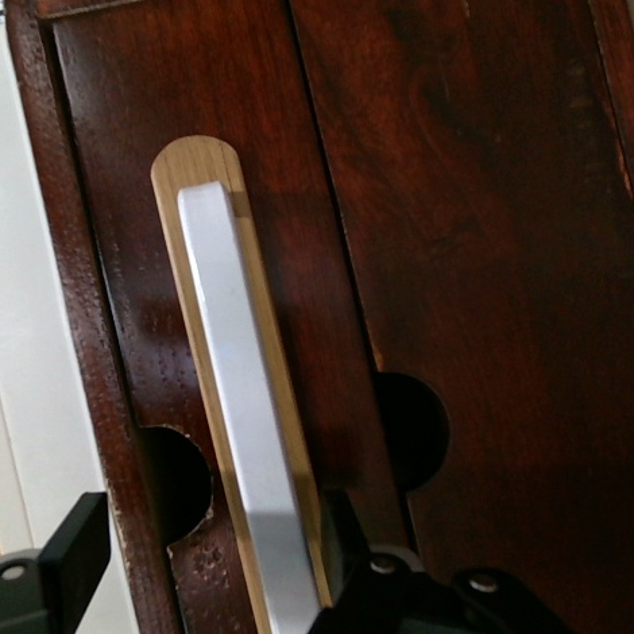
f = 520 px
Query: If an object at the centre and the pale wood strip were listed from right to left, would the pale wood strip be listed after or before the centre object?
Result: after
Query: Turning the camera which way, right or left, would fail to move the pale wood strip toward the centre of the frame?
Result: right
